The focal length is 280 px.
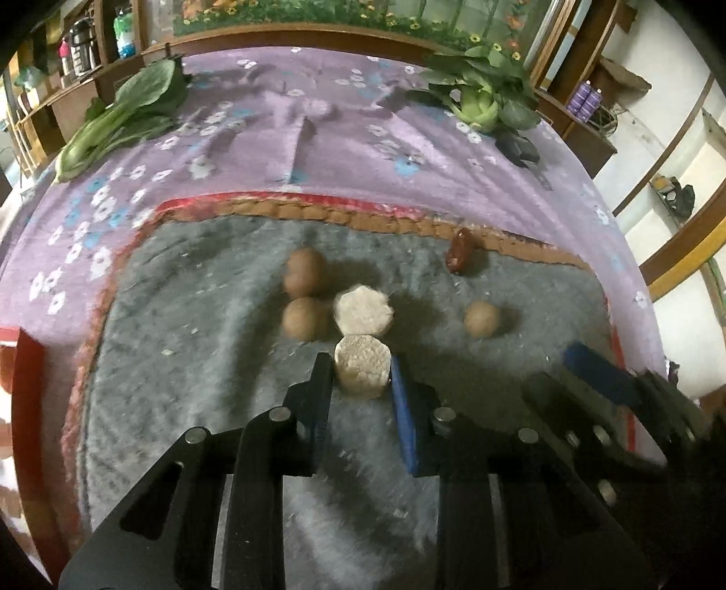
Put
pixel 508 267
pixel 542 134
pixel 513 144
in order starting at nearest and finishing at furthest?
pixel 508 267 → pixel 513 144 → pixel 542 134

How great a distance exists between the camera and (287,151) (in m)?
0.21

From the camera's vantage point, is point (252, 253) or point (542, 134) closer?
point (252, 253)

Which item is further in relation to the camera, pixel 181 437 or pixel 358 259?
pixel 358 259

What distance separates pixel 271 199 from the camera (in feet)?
0.54

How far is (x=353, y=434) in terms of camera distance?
0.388 feet

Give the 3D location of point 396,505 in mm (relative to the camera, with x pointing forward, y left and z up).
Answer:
(104, -17, -99)

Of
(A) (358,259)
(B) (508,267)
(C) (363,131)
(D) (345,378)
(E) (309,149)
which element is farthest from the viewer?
(C) (363,131)

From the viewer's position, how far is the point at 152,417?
0.10 metres

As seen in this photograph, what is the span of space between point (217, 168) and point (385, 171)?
138 millimetres

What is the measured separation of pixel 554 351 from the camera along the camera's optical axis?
0.524 feet

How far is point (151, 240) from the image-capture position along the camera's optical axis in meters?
0.14

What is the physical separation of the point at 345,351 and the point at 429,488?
0.08m

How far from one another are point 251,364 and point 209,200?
0.370 ft

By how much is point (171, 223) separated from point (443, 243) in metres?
0.18

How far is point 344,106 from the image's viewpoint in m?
0.25

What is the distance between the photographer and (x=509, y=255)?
185mm

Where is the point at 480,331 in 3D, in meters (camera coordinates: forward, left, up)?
(0.143, -0.067, -0.019)

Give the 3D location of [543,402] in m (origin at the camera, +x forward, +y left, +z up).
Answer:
(0.101, -0.084, -0.049)

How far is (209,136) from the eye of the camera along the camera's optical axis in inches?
8.17

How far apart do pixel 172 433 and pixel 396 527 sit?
0.377 ft

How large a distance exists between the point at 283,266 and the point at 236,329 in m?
0.04

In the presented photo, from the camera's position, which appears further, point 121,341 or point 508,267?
point 508,267
